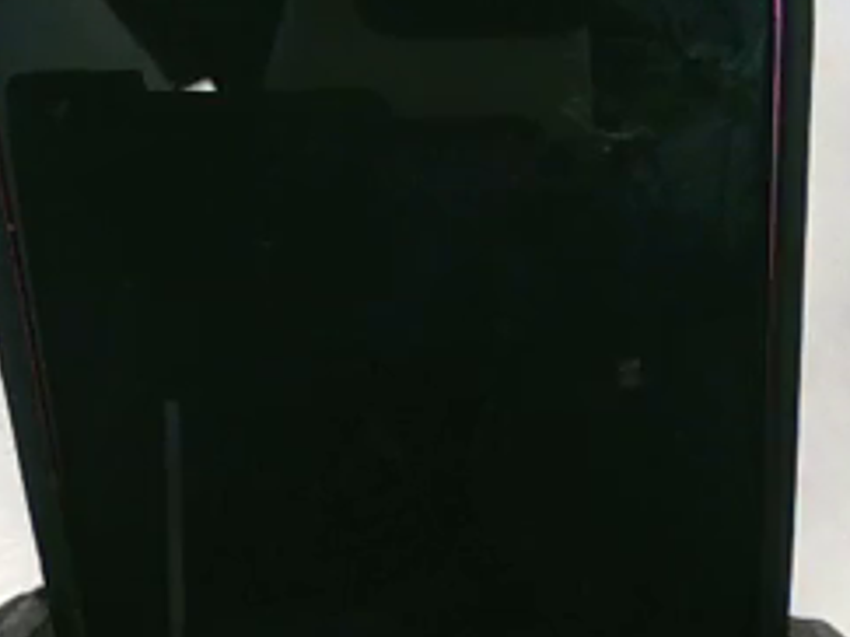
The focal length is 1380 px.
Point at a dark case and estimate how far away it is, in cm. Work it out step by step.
Location: (393, 330)
Endpoints: (38, 533), (789, 489)
Span in the image = √((789 - 38)² + (533 - 489)²) = 752 px
Real span ≈ 7.3 cm
Depth = focal length × real span / span in the image = 1380 × 7.3 / 752 = 13.4 cm
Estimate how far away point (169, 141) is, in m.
0.120
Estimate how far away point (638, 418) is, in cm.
13.1
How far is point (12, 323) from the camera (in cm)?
12.5
